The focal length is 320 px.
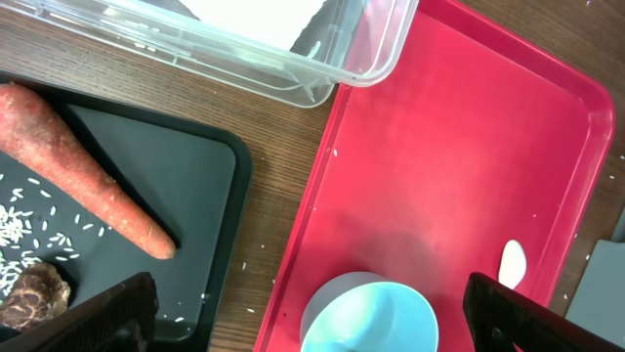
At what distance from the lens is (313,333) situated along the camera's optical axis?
0.936 ft

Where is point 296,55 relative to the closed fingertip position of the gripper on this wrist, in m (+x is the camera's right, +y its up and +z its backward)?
(-0.006, 0.085, -0.037)

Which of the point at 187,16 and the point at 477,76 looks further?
the point at 477,76

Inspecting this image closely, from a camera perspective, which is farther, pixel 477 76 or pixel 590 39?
pixel 590 39

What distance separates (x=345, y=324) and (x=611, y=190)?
34.3 cm

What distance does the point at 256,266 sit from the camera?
0.882 feet

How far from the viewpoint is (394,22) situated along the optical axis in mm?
160

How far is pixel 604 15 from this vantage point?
0.326 m

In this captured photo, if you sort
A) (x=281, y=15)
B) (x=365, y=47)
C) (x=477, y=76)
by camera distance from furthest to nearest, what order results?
(x=477, y=76) > (x=281, y=15) > (x=365, y=47)

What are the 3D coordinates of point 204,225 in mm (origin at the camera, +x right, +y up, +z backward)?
(-87, -38, -252)

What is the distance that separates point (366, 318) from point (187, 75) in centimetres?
26.2

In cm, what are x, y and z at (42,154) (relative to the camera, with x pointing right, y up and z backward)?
(-17.1, 1.5, -19.8)

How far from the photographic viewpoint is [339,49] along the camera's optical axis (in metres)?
0.251

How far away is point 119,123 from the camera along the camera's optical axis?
227 millimetres

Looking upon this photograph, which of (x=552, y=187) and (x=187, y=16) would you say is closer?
(x=187, y=16)

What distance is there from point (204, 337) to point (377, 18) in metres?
0.259

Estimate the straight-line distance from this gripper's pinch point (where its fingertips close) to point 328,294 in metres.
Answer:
0.184

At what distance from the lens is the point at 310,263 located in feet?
0.917

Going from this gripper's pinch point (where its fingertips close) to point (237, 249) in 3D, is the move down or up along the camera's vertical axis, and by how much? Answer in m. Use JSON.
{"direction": "down", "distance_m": 0.027}

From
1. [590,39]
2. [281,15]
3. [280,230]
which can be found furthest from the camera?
[590,39]

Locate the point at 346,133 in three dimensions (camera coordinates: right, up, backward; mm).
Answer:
(28, 37, -271)

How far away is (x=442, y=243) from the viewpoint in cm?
31.1

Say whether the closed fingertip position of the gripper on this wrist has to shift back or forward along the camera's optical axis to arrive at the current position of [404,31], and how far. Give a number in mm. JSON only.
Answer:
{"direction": "forward", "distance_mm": 63}

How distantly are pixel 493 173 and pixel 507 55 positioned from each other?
0.114m

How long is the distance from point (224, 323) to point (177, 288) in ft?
0.165

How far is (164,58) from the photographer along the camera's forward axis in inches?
9.03

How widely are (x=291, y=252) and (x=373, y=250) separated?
0.254ft
